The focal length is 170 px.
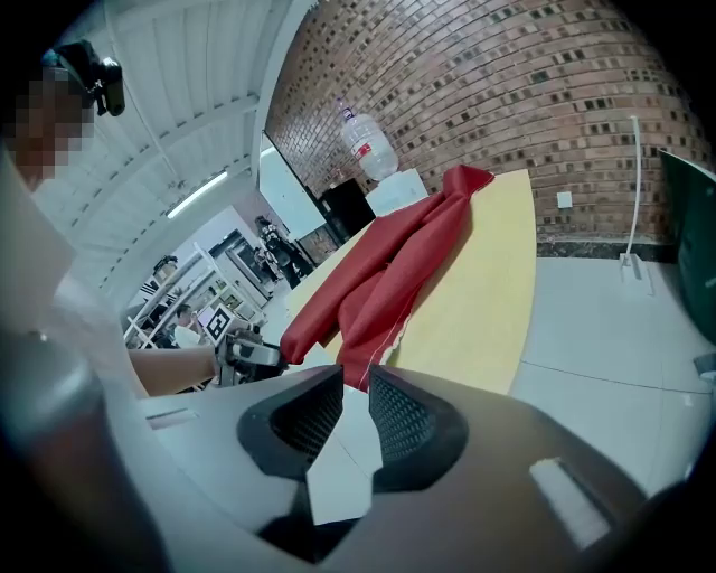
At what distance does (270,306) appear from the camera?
12.412 feet

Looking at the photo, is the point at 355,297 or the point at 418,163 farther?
the point at 418,163

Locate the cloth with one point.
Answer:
[380, 269]

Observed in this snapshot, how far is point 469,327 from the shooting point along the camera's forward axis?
0.425 feet

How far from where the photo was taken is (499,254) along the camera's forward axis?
6.53 inches

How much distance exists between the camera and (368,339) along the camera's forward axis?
161mm

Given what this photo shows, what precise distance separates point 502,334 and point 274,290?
16.105 ft

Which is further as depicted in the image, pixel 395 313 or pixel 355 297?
pixel 355 297

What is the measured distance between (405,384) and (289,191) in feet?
5.45

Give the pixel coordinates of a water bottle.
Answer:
(368, 147)

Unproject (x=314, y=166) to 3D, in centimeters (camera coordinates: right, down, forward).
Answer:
(-48.6, -139.2, 173.6)

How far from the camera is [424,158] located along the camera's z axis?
3.214 ft

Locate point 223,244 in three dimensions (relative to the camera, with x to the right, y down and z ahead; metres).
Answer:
(-3.311, -0.989, 3.538)

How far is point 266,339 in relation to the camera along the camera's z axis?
244.0 centimetres

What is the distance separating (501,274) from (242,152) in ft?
13.63

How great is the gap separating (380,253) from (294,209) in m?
1.60

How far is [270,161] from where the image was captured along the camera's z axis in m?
1.18

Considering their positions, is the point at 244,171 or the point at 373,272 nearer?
the point at 373,272

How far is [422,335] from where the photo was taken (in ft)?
0.50
